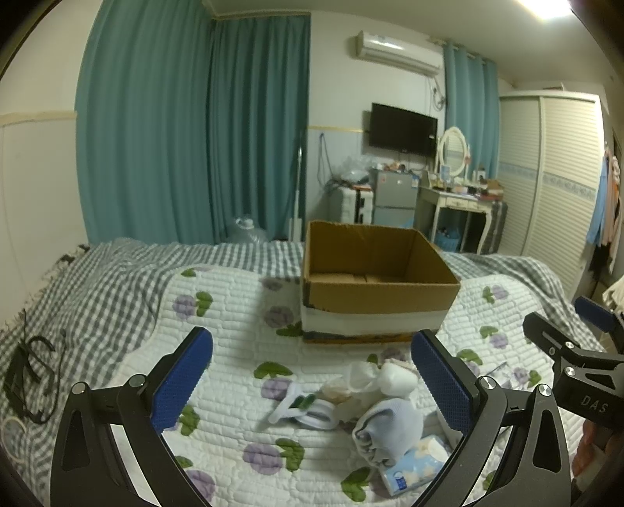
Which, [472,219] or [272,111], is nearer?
[272,111]

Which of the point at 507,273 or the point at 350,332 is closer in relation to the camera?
the point at 350,332

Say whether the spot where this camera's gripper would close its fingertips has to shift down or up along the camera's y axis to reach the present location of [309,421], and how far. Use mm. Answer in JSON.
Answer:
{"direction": "down", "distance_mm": 148}

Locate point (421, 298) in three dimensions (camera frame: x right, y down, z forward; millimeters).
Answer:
(146, 48, 289)

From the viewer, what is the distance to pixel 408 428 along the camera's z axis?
174 millimetres

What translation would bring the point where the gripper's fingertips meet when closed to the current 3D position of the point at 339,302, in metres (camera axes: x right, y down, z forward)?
(0.035, 0.013, 0.154)

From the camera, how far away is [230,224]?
2.224 metres

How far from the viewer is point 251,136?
75.70 inches

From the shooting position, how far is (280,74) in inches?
67.03

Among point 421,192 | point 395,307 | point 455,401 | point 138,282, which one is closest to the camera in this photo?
point 455,401

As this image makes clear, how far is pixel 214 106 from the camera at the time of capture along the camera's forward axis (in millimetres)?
1701

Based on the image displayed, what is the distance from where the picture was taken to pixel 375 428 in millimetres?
177

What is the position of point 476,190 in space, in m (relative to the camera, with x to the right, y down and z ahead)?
(1.677, -0.723, 1.922)

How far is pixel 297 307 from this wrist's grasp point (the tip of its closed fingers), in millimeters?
270

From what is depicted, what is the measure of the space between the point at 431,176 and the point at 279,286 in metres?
2.184

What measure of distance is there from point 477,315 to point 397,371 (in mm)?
281

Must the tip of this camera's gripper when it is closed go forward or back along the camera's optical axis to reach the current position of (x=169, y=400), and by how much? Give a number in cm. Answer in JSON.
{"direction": "back", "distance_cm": 6.7}

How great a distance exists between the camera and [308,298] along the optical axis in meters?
0.285

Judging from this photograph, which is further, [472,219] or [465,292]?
[472,219]

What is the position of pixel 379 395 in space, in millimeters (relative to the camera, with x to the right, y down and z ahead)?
(74, 142, 221)

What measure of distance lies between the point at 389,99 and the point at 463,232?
1650 mm

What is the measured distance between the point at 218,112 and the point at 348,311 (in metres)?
2.216

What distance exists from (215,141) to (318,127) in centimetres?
93.7

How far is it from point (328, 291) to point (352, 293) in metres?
0.029

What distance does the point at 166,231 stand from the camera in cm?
128.5

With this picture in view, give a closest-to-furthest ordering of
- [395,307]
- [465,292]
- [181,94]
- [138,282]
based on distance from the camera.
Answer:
[395,307]
[138,282]
[465,292]
[181,94]

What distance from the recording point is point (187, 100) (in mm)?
1293
